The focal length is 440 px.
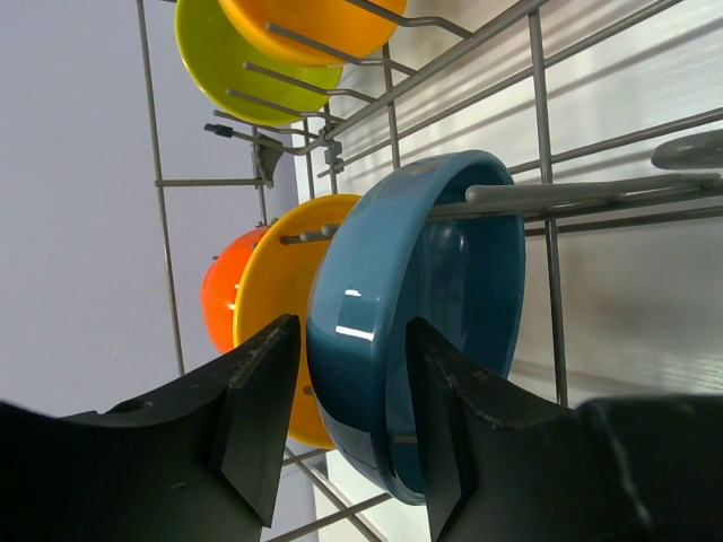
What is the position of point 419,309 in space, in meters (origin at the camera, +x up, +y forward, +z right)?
(-0.014, 0.191, 0.024)

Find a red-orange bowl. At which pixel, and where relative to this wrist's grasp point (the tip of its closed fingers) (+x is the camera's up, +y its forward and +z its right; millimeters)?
(224, 294), offset (6, 120, -80)

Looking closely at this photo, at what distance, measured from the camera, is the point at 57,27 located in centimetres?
42.7

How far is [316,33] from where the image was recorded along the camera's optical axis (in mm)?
226

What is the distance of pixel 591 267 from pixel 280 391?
0.500 ft

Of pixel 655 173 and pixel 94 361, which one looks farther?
pixel 94 361

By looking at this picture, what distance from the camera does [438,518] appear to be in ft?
0.243

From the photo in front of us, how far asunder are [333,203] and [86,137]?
36.4 cm

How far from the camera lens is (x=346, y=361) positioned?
11.4cm

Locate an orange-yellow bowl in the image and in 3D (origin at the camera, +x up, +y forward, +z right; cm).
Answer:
(277, 294), at (-0.8, 20.3, -4.0)

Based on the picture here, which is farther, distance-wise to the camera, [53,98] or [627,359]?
[53,98]

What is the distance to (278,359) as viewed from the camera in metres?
0.115

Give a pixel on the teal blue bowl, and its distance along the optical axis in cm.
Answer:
(452, 283), 20.2 cm

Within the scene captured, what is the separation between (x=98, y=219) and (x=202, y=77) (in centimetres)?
24.8

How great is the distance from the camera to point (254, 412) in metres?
0.090

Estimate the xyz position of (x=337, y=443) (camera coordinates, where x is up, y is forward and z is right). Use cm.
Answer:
(-4.9, 13.0, -0.8)

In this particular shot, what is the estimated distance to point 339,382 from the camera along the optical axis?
11.7 centimetres

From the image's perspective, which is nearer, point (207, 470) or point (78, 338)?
point (207, 470)

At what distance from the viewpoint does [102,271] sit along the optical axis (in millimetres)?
454

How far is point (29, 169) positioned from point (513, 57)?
1.459 feet
